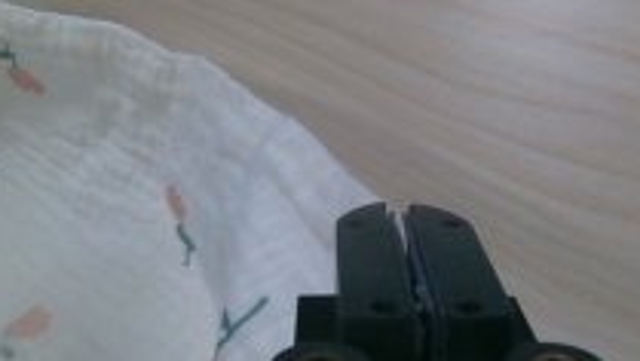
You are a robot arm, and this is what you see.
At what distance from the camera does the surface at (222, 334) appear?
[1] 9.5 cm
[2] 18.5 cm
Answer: 2
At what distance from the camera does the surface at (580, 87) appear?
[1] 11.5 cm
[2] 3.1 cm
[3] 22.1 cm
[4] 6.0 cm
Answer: 3
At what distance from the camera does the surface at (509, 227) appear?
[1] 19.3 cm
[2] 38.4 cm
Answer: 1
